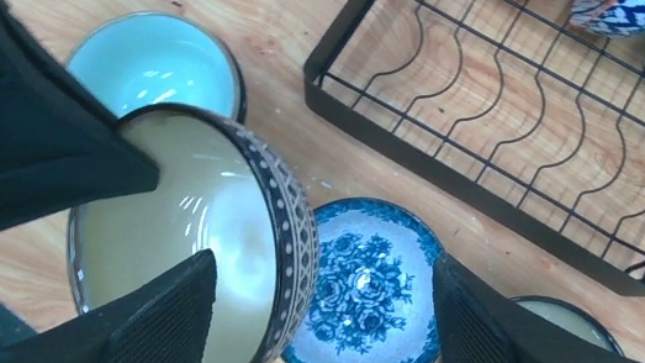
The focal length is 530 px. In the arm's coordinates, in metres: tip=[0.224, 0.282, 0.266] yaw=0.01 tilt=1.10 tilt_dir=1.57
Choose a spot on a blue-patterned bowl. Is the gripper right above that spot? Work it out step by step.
Blue-patterned bowl: at (361, 351)
Going straight down, the gripper lands at: (325, 276)
Error right in the picture ≈ 0.023 m
Error up in the picture ≈ -0.036 m
Picture right, in the arm's axes = (cos(yaw), sin(yaw)) = (cos(0.01), sin(0.01)) = (1.000, 0.010)
Picture up, in the arm's axes = (-sin(yaw), cos(yaw)) = (-0.010, 1.000)
Move = error right × picture right + error up × picture up = 0.023 × (1.000, 0.010) + (-0.036) × (-0.010, 1.000) = (0.023, -0.036) m
Target = tip + move = (0.224, 0.282) + (0.023, -0.036) = (0.247, 0.246) m
Length of the move = √(0.023² + (-0.036)²) = 0.043 m
Lined up (within 0.02 m)? 0.043 ≥ 0.02, so no
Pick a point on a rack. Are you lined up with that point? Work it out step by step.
Rack: at (590, 152)
Going straight down, the gripper lands at: (325, 276)
Error right in the picture ≈ 0.206 m
Error up in the picture ≈ 0.113 m
Picture right, in the arm's axes = (cos(yaw), sin(yaw)) = (cos(0.01), sin(0.01)) = (1.000, 0.010)
Picture up, in the arm's axes = (-sin(yaw), cos(yaw)) = (-0.010, 1.000)
Move = error right × picture right + error up × picture up = 0.206 × (1.000, 0.010) + 0.113 × (-0.010, 1.000) = (0.205, 0.115) m
Target = tip + move = (0.224, 0.282) + (0.205, 0.115) = (0.429, 0.397) m
Length of the move = √(0.205² + 0.115²) = 0.235 m
Lined up (within 0.02 m)? 0.235 ≥ 0.02, so no
